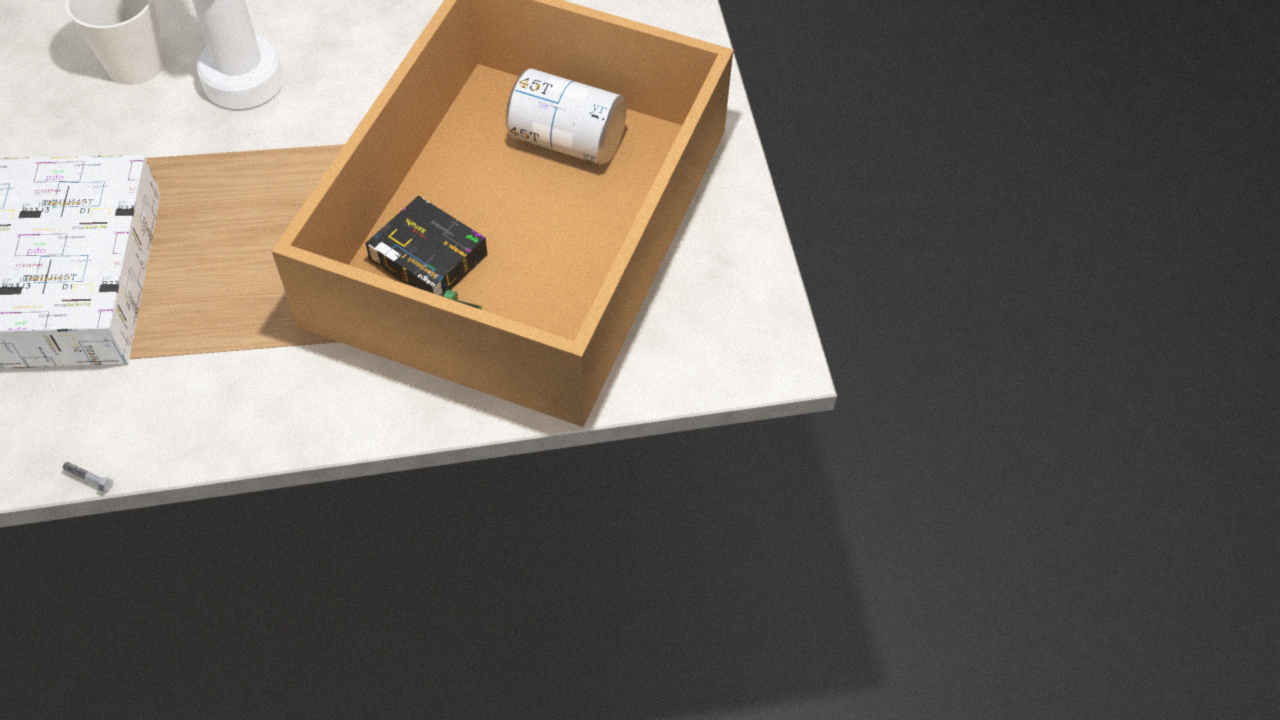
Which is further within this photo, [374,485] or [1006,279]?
[1006,279]

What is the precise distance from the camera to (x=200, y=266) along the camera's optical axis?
4.359 ft

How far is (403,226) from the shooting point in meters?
1.322

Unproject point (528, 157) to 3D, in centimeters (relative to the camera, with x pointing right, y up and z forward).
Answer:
(-11.8, 21.5, 141.4)

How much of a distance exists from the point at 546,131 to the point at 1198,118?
142.0 cm

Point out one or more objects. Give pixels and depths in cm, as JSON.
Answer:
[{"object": "cup", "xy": [124, 42], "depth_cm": 140.2}, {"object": "box", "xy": [426, 248], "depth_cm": 130.7}]

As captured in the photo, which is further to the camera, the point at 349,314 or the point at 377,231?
the point at 377,231

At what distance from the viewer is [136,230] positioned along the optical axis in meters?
1.297

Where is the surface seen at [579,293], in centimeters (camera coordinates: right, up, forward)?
(-6.0, 6.6, 131.8)

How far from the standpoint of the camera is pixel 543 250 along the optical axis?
4.416 ft

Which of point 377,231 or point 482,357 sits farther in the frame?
point 377,231

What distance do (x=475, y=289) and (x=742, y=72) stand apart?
1.157m

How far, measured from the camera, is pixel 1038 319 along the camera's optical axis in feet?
6.751

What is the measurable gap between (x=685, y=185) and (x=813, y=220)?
2.813 feet

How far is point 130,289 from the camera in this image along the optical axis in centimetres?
127.4

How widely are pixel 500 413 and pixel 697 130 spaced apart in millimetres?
336

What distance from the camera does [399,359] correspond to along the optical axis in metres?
1.266

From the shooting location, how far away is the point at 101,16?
145.0cm
